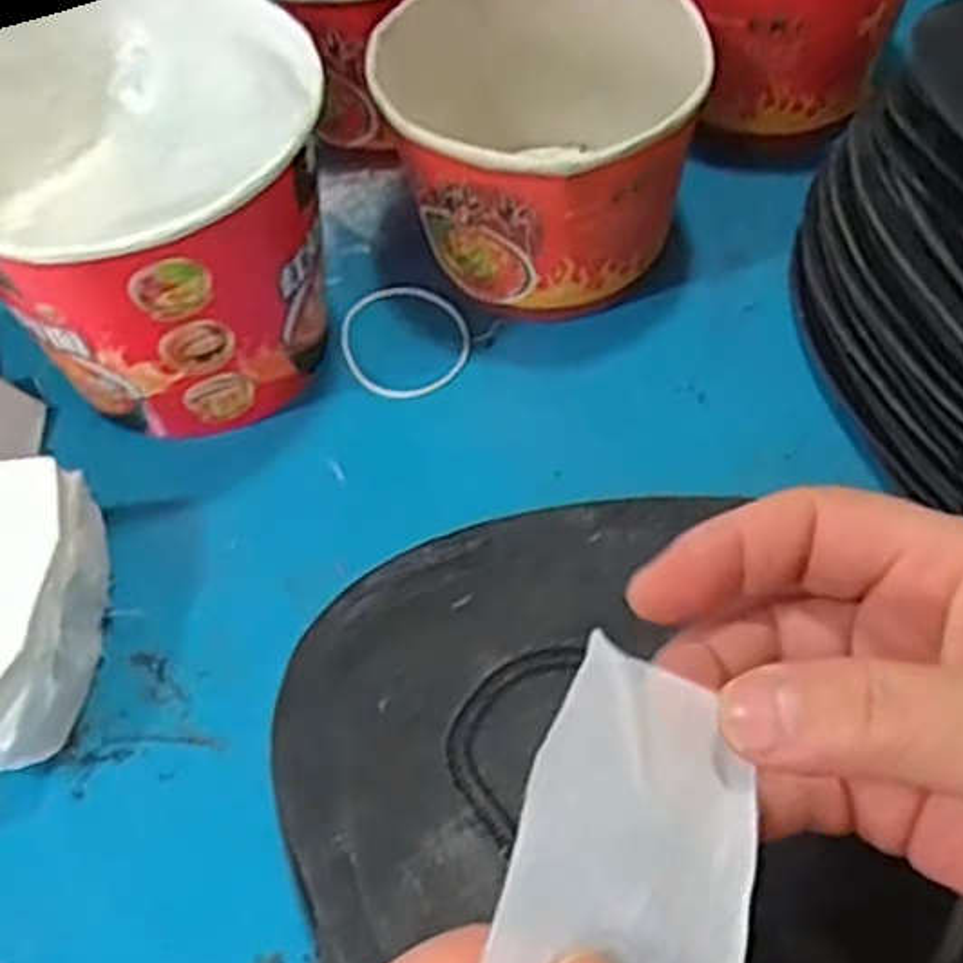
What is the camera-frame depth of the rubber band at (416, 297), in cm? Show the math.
Edges: (339, 341), (473, 341)
Real size across the view: about 5.3 cm
Size in the image = 473 - 339 = 134 px
Focal length: about 1090 px
Distance = focal length * real size / size in the image = 1090 * 5.3 / 134 = 43.1 cm
